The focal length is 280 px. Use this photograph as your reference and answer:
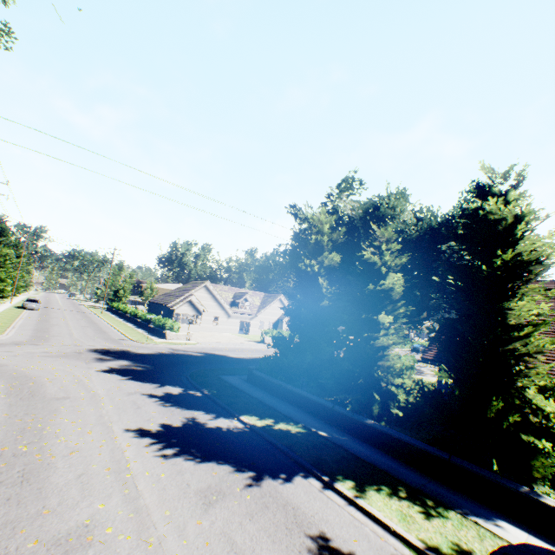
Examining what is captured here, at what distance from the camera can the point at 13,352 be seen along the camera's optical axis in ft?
55.1

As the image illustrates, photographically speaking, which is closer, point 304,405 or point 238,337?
point 304,405

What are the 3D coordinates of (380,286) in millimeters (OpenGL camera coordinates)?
(4640, -411, -12531)

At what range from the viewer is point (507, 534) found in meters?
6.50

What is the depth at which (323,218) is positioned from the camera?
16.1 m

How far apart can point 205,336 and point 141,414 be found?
27323mm

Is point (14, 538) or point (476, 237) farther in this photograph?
point (476, 237)

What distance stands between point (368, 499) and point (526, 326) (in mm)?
7341

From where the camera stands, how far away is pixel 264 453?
352 inches

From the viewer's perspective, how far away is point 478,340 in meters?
8.90

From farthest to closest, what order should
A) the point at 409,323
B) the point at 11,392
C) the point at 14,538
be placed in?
the point at 409,323
the point at 11,392
the point at 14,538

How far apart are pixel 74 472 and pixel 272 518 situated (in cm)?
497

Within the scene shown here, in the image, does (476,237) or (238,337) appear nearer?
(476,237)

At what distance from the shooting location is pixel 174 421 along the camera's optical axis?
1032cm

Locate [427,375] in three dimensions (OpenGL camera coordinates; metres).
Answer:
(15.82, -10.26, -29.17)

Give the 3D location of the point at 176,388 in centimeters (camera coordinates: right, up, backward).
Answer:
(-519, -568, -1426)

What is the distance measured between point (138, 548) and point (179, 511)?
3.57 feet

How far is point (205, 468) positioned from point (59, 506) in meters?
3.22

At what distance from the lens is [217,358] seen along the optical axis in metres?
23.2

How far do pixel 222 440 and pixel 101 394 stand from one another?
20.9ft

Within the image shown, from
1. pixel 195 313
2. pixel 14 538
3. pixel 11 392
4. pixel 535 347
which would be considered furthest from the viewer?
pixel 195 313

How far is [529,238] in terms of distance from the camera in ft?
29.8

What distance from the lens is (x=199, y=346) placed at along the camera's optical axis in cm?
2803
